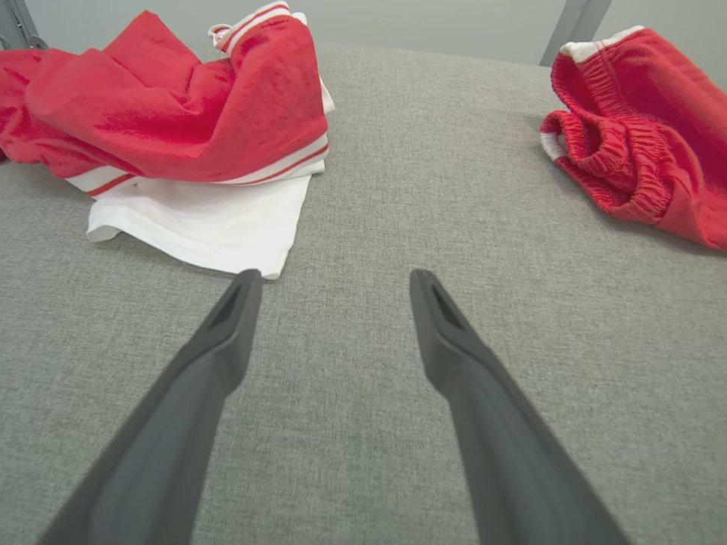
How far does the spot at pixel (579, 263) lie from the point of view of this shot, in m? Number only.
0.211
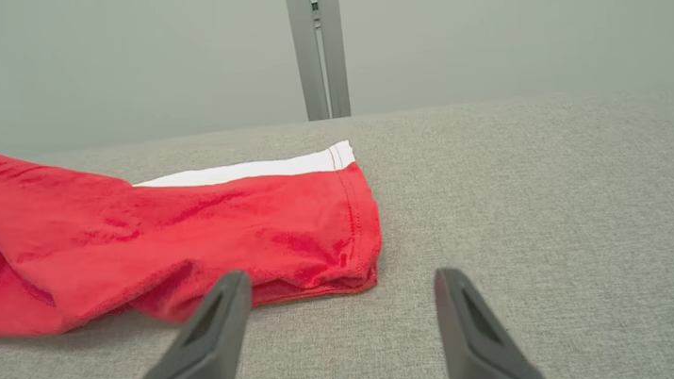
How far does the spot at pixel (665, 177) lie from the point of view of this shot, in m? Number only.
0.324
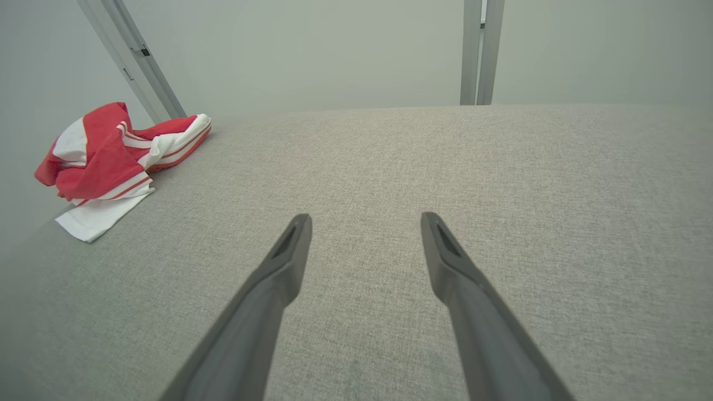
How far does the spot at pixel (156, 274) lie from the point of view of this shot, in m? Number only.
0.254
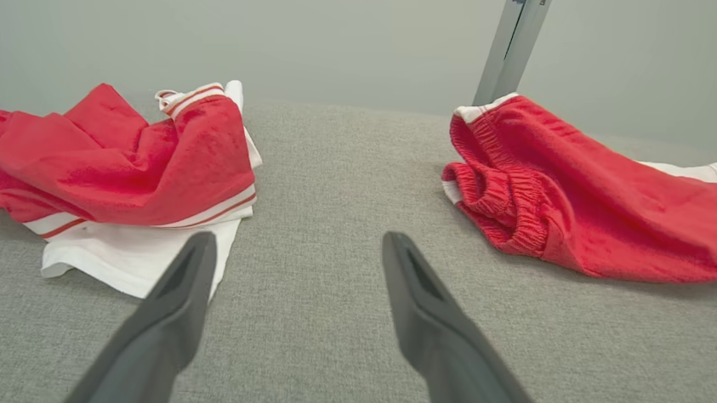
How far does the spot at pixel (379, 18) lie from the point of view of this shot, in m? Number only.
0.754
